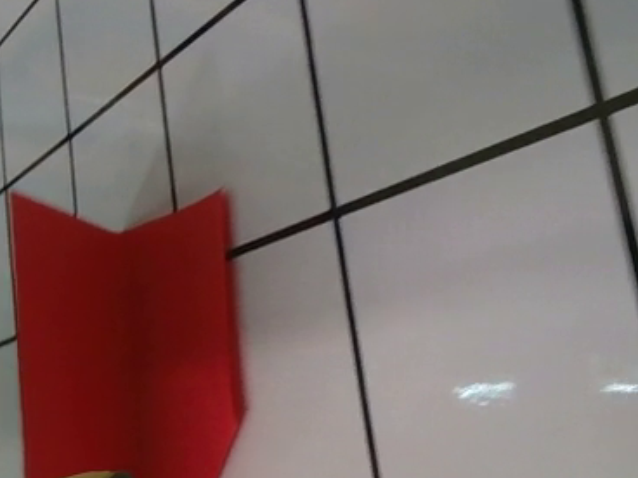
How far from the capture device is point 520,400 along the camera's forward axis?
18.4cm

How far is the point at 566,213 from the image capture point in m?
0.17

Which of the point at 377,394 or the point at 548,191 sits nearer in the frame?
the point at 548,191

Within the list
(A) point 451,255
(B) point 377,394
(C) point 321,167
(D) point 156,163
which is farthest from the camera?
(D) point 156,163

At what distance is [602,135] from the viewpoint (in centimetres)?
16.9

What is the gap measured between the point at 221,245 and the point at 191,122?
0.06 meters

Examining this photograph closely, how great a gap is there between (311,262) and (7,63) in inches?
12.99

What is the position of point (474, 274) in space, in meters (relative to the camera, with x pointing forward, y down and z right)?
(0.196, 0.010, 0.045)

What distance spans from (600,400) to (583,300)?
2.6 cm

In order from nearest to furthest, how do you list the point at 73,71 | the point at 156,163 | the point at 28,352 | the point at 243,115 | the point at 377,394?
the point at 377,394 → the point at 243,115 → the point at 28,352 → the point at 156,163 → the point at 73,71

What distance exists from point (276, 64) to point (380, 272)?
3.76 inches

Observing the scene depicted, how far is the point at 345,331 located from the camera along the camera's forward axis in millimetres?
234

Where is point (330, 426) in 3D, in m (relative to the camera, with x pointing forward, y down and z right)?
(0.239, 0.066, 0.004)

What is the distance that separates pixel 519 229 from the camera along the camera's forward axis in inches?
7.31

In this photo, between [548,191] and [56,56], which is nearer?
[548,191]

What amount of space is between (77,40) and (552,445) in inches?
13.28

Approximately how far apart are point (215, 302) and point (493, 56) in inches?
6.05

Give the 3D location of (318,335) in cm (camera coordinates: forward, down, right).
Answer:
(24.4, 3.4, 0.0)

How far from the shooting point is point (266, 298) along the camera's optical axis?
0.874 ft

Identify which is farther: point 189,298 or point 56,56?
point 56,56

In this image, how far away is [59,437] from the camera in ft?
1.00

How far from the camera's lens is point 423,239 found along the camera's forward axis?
0.21 metres

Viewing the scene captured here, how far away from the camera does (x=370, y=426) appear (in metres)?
0.23
